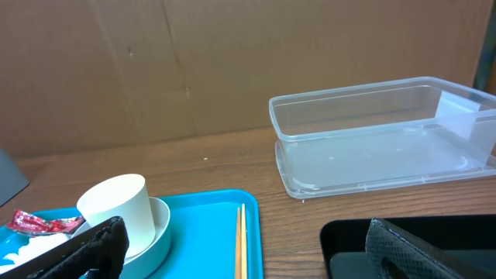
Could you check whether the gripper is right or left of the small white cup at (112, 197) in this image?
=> right
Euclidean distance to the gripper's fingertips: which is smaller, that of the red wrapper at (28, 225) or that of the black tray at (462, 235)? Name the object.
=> the black tray
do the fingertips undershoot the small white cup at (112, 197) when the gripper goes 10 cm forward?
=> yes
